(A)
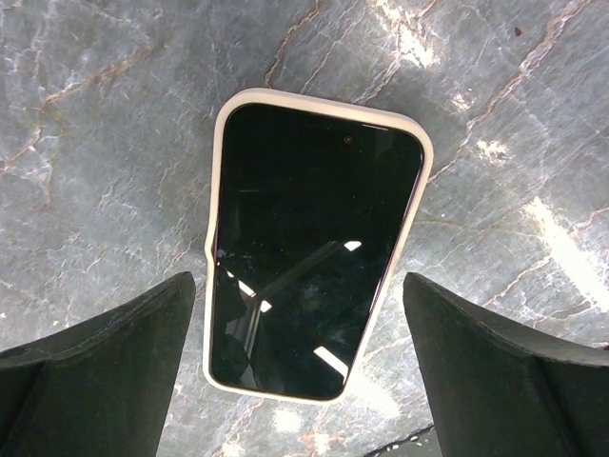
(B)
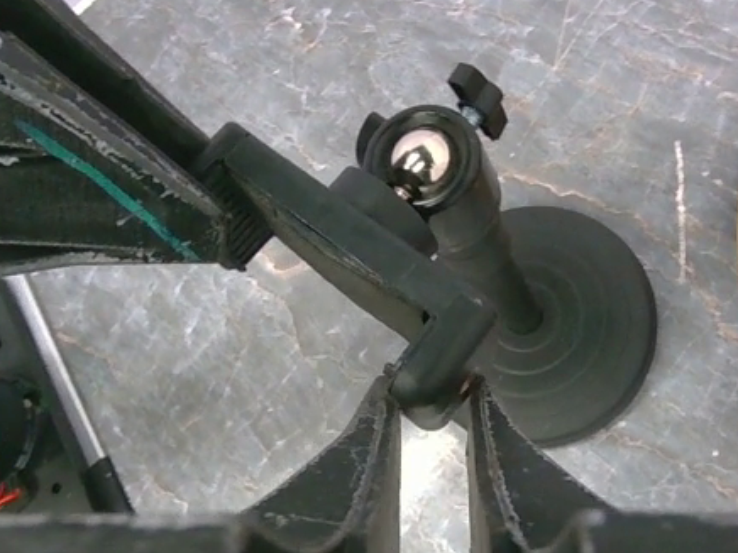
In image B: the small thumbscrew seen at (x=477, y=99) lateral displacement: 1.0cm right
